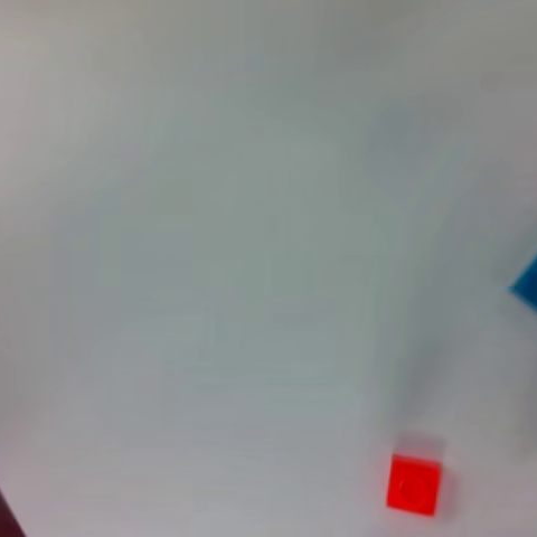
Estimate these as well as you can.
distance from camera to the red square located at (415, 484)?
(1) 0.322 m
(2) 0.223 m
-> (2) 0.223 m
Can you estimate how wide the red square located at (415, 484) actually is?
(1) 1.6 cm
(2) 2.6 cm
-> (1) 1.6 cm
